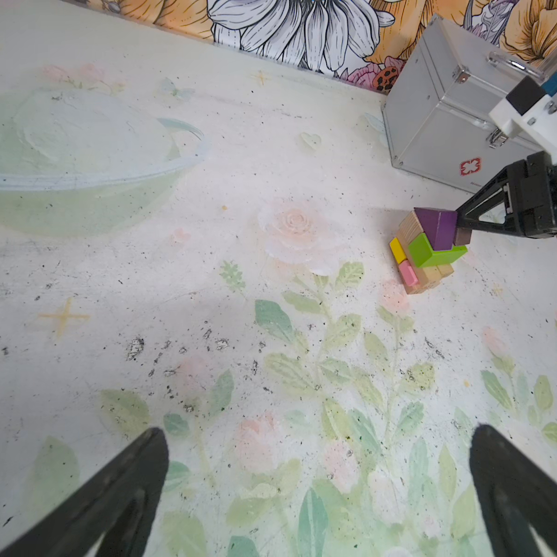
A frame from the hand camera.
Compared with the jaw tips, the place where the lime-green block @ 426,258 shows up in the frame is higher.
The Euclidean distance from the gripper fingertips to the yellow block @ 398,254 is 334 millimetres.
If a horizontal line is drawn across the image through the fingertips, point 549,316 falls above it.
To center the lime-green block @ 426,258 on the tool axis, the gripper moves 125 millimetres right and 65 millimetres down.
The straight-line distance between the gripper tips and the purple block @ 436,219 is 304 millimetres.
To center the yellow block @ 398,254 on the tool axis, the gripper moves 105 millimetres right and 79 millimetres down.
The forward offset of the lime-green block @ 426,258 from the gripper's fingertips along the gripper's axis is 264 millimetres.
